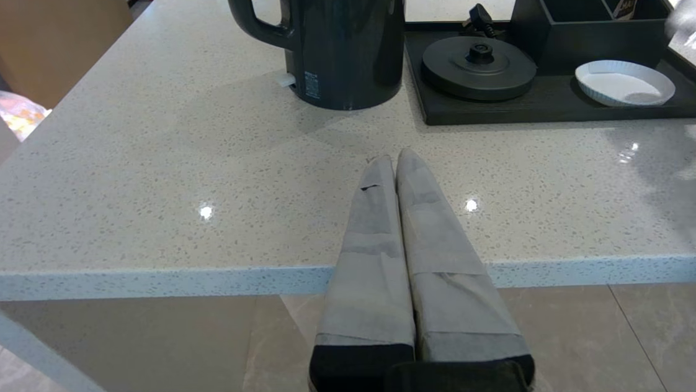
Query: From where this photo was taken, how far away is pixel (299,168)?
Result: 392 millimeters
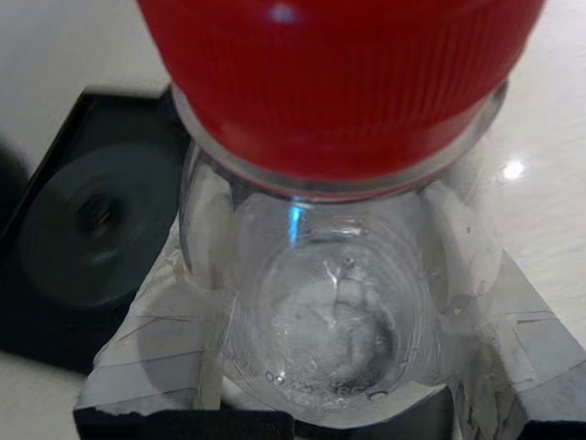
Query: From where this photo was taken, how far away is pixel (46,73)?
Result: 426 millimeters
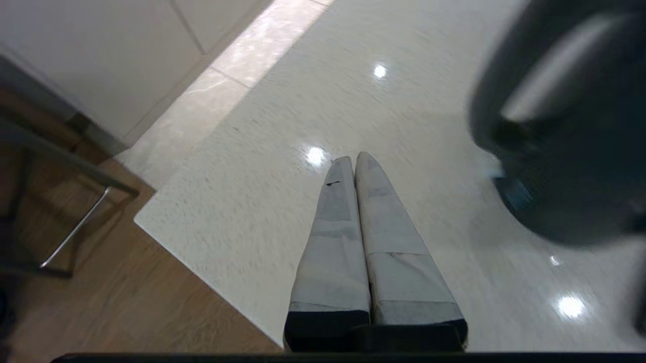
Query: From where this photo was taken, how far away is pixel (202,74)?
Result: 1518 millimeters
